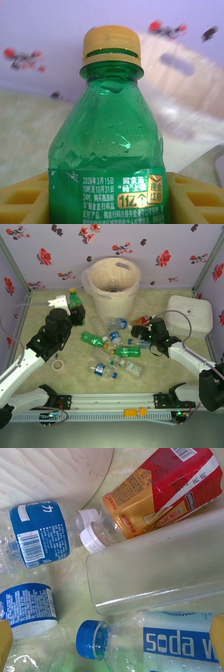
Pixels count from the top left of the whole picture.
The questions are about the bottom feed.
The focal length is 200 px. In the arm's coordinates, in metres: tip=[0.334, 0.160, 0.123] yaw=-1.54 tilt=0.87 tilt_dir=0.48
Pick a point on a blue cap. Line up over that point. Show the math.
Blue cap: at (89, 639)
Spot straight below the gripper: (145, 623)
Offset right in the picture ~ -0.053 m
Offset up in the picture ~ -0.013 m
Picture right, in the arm's axes = (cos(yaw), sin(yaw)) = (cos(-1.54), sin(-1.54)) = (0.031, -1.000)
Picture up, in the arm's axes = (-sin(yaw), cos(yaw)) = (1.000, 0.031)
Move = offset right * picture right + offset up * picture up = -0.053 * (0.031, -1.000) + (-0.013) * (1.000, 0.031) = (-0.015, 0.053) m
Target = tip + move = (0.334, 0.160) + (-0.015, 0.053) = (0.319, 0.213) m
Length of the move = sqrt((-0.015)**2 + 0.053**2) = 0.055 m
Lined up already (within 0.02 m)? 0.055 >= 0.02, so no
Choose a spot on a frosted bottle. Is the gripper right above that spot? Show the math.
Frosted bottle: at (177, 564)
Spot straight below the gripper: (145, 623)
Offset right in the picture ~ 0.025 m
Offset up in the picture ~ 0.038 m
Picture right, in the arm's axes = (cos(yaw), sin(yaw)) = (cos(-1.54), sin(-1.54)) = (0.031, -1.000)
Picture up, in the arm's axes = (-sin(yaw), cos(yaw)) = (1.000, 0.031)
Move = offset right * picture right + offset up * picture up = 0.025 * (0.031, -1.000) + 0.038 * (1.000, 0.031) = (0.039, -0.024) m
Target = tip + move = (0.334, 0.160) + (0.039, -0.024) = (0.373, 0.136) m
Length of the move = sqrt(0.039**2 + (-0.024)**2) = 0.046 m
Lined up (within 0.02 m)? 0.046 >= 0.02, so no
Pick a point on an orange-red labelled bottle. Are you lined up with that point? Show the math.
Orange-red labelled bottle: at (161, 483)
Spot straight below the gripper: (145, 623)
Offset right in the picture ~ 0.023 m
Offset up in the picture ~ 0.102 m
Picture right, in the arm's axes = (cos(yaw), sin(yaw)) = (cos(-1.54), sin(-1.54)) = (0.031, -1.000)
Picture up, in the arm's axes = (-sin(yaw), cos(yaw)) = (1.000, 0.031)
Move = offset right * picture right + offset up * picture up = 0.023 * (0.031, -1.000) + 0.102 * (1.000, 0.031) = (0.103, -0.020) m
Target = tip + move = (0.334, 0.160) + (0.103, -0.020) = (0.437, 0.140) m
Length of the move = sqrt(0.103**2 + (-0.020)**2) = 0.105 m
Lined up (within 0.02 m)? 0.105 >= 0.02, so no
